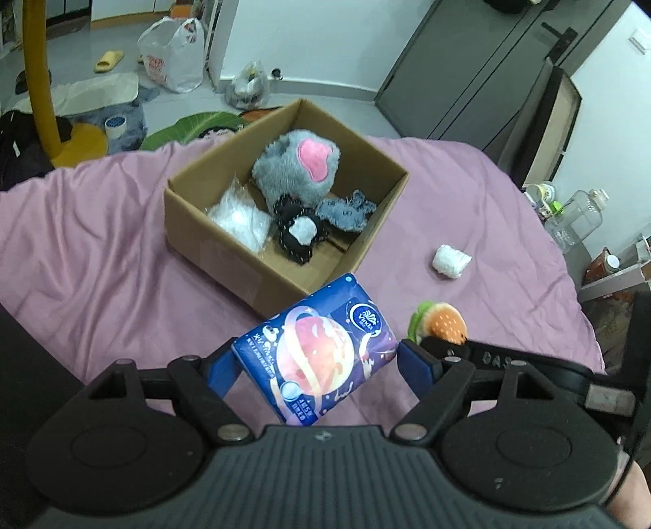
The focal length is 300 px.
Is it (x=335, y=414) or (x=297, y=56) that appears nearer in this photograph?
(x=335, y=414)

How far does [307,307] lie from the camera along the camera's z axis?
0.133 meters

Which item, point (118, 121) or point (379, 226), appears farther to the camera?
point (118, 121)

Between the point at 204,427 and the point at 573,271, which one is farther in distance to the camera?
the point at 573,271

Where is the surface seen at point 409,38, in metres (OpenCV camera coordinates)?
(0.449, -1.209, 1.179)

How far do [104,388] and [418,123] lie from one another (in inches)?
63.41

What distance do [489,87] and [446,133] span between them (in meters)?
0.327

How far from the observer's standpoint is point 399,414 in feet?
0.883

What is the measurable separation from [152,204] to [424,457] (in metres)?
0.314

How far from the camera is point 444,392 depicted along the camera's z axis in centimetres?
7.5

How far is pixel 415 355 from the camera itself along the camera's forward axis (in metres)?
0.120

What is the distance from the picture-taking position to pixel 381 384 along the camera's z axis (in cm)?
28.1

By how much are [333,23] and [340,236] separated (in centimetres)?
124.0

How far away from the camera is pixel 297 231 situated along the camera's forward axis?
11.60 inches

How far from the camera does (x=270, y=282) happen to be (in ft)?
0.687

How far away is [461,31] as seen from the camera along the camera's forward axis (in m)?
0.952

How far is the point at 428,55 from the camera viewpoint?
3.791 feet

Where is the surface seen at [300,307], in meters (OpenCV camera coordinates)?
(-0.010, 0.016, 0.132)

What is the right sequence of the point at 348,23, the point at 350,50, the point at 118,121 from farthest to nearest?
the point at 350,50 → the point at 348,23 → the point at 118,121

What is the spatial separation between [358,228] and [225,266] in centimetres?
15.4

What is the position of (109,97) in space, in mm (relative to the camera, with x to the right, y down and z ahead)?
(-888, -723, 869)

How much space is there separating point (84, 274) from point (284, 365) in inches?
9.21

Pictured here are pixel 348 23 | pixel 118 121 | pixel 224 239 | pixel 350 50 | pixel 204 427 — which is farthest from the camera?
pixel 350 50
